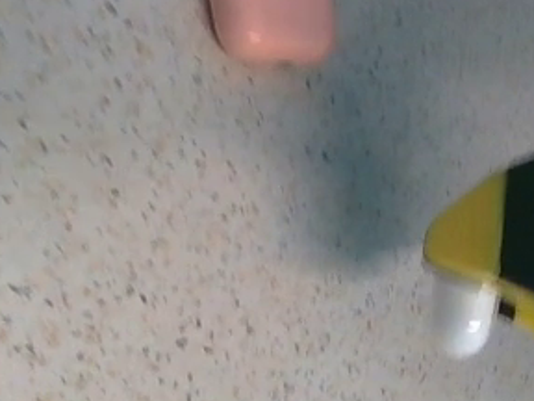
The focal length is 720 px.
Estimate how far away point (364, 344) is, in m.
0.313
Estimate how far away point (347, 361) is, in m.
0.304
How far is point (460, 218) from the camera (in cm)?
22.8
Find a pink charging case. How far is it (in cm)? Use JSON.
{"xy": [269, 4], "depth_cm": 26.4}
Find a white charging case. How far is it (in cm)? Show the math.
Position in the image: (464, 323)
Opposite edges: (432, 316), (495, 316)
Span in the image = 495 − 432 = 63 px
Physical span ≈ 2.1 cm
Depth = focal length × physical span ÷ span in the image = 720 × 2.1 ÷ 63 = 24.0 cm
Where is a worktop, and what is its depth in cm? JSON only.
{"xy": [12, 212], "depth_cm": 20.6}
